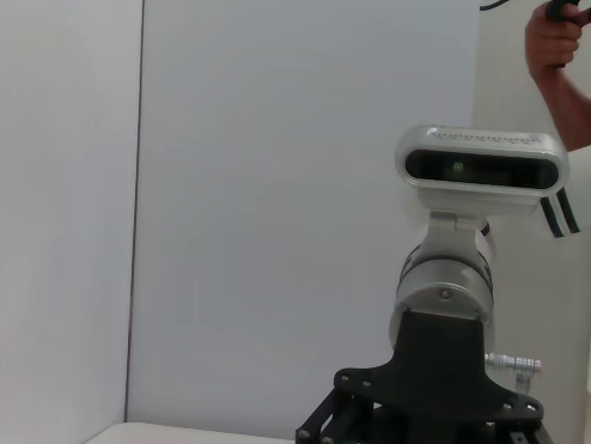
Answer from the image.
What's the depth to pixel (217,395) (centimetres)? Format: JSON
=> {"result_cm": 85.2}
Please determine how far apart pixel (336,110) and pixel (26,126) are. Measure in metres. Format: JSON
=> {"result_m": 0.333}
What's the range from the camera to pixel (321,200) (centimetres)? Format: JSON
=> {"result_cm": 82.1}
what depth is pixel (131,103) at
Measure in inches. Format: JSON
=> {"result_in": 32.4}
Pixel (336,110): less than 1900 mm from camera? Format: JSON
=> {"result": true}
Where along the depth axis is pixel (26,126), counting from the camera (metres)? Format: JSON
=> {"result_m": 0.632}
